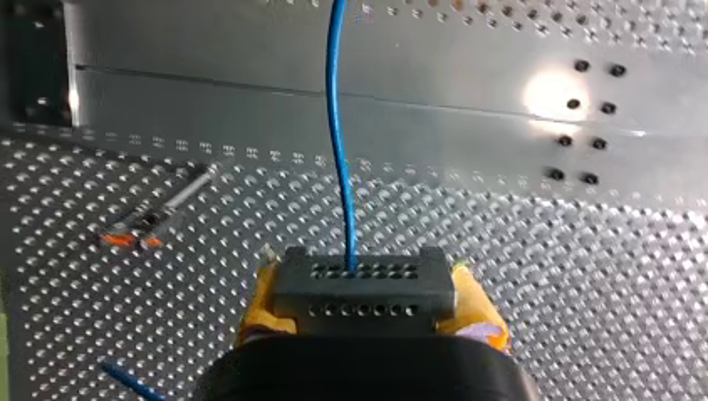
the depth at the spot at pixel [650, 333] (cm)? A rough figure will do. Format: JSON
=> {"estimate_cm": 49}
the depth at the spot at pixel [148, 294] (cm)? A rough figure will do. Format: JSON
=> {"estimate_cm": 48}
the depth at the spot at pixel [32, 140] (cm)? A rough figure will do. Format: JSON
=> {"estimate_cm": 44}
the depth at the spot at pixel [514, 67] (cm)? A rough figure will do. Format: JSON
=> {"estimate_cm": 42}
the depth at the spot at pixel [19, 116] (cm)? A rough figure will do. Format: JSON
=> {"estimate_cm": 43}
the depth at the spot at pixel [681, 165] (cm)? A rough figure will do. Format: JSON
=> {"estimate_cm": 44}
